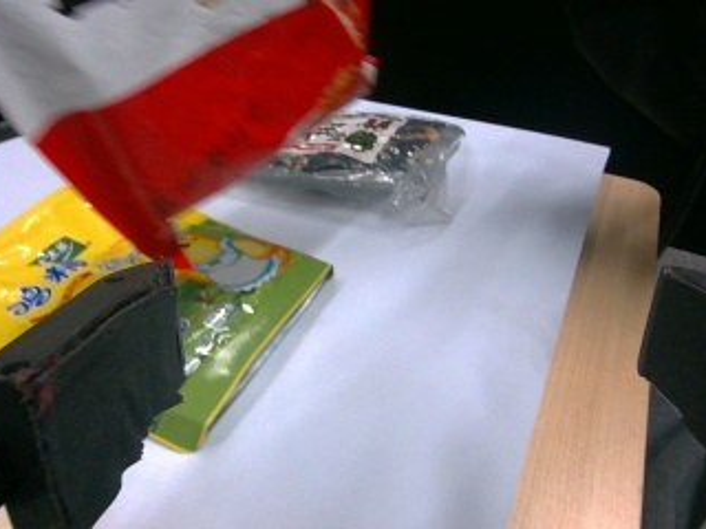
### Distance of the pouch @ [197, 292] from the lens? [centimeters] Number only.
25.0

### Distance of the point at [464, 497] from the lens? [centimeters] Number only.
19.0

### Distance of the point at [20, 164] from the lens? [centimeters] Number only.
41.0

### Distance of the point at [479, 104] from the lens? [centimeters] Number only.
90.1

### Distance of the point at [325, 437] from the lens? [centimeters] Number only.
21.0

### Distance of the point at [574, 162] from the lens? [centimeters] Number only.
44.2

